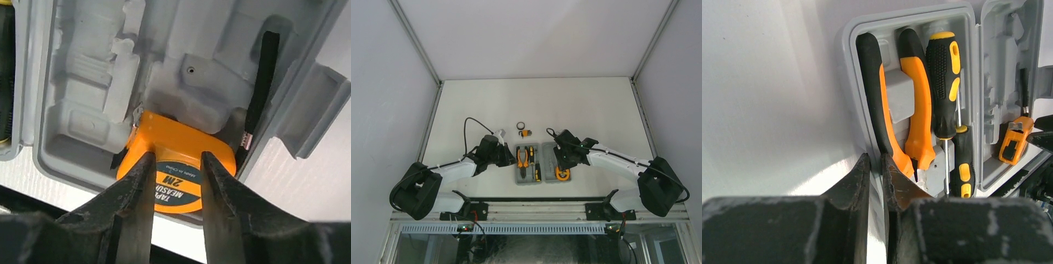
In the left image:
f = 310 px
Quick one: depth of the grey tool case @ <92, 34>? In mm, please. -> Roughly 160 millimetres from the viewpoint.
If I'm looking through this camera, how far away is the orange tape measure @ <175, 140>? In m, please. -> It's roughly 0.153 metres from the lens.
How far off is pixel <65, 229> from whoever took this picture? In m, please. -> Approximately 0.040 metres.
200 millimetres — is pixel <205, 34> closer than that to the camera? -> Yes
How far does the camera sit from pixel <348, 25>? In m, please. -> Close to 0.144 metres.
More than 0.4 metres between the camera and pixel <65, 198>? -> No
